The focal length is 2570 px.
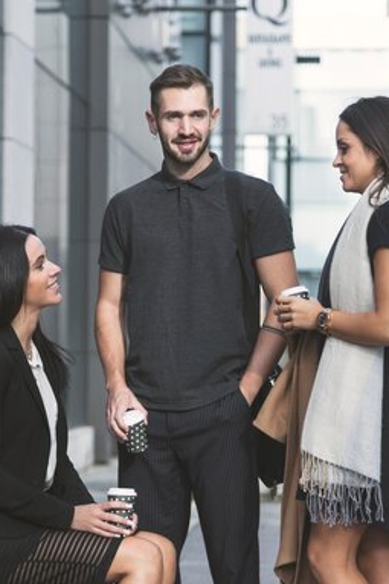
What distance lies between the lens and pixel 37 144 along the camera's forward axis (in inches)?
934

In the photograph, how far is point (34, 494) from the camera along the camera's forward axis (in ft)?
24.8

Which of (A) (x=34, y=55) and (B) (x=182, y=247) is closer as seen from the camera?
(B) (x=182, y=247)

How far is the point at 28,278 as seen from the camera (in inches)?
305

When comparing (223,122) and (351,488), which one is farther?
(223,122)

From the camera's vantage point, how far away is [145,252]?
815cm

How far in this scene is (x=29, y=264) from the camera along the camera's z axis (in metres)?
7.74

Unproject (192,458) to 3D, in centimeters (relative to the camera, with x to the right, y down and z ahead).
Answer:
(0, 52, 808)

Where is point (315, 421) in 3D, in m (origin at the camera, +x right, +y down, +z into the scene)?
(0.36, 0.39, 7.66)

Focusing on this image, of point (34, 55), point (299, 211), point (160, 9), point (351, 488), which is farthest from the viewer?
point (299, 211)

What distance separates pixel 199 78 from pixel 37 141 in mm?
15844

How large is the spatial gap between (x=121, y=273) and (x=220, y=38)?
41.0m

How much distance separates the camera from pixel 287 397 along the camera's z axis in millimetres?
7988

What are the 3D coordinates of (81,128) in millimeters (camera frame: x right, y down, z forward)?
(-1187, -1716, 27032)

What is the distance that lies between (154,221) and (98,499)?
11736mm

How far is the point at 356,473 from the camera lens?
7.56m

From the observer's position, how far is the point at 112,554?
24.6ft

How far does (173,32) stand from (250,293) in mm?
29040

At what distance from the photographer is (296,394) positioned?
792 centimetres

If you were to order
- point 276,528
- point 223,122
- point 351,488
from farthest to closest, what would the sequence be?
point 223,122 > point 276,528 > point 351,488

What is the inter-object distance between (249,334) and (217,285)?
22 cm

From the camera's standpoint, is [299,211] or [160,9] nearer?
[160,9]

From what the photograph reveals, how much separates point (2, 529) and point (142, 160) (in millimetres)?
24727
